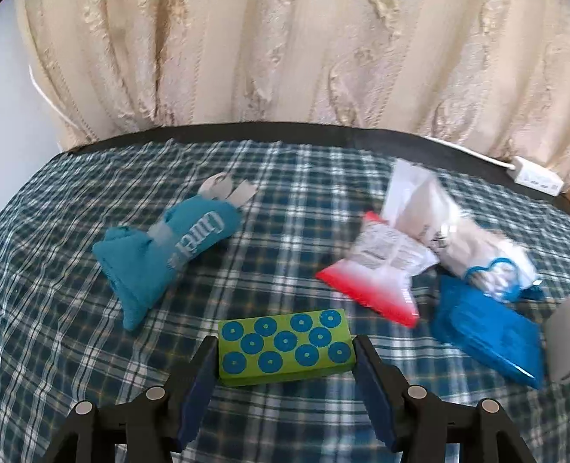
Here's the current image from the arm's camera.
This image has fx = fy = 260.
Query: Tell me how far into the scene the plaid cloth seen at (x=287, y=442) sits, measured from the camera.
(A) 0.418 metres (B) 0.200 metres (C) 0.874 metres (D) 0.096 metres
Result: (D) 0.096 metres
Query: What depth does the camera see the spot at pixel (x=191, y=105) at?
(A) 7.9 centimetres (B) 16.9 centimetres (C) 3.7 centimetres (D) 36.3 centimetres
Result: (D) 36.3 centimetres
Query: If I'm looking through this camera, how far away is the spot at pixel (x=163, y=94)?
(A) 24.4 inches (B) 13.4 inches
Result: (B) 13.4 inches
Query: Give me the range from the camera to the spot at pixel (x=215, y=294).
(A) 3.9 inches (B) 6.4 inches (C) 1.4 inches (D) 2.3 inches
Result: (B) 6.4 inches
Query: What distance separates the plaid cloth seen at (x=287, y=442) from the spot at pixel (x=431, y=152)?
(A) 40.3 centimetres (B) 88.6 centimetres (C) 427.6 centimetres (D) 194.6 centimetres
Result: (A) 40.3 centimetres
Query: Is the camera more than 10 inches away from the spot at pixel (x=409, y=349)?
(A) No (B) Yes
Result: (A) No
